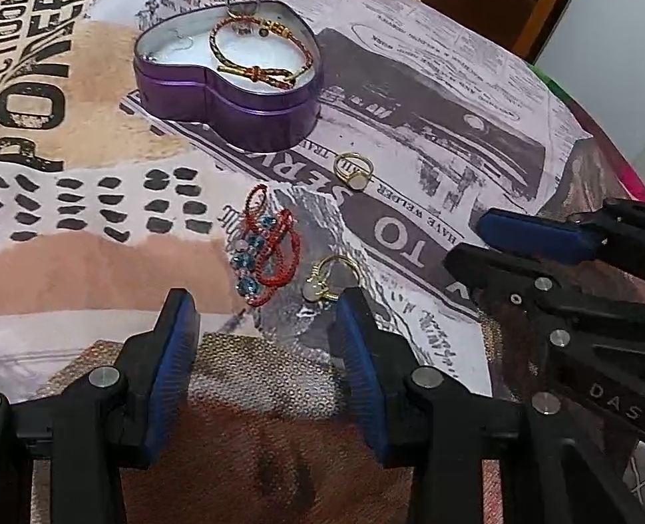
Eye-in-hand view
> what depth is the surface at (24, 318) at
0.097 m
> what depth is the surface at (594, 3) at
0.775 m
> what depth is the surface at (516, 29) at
1.522 m
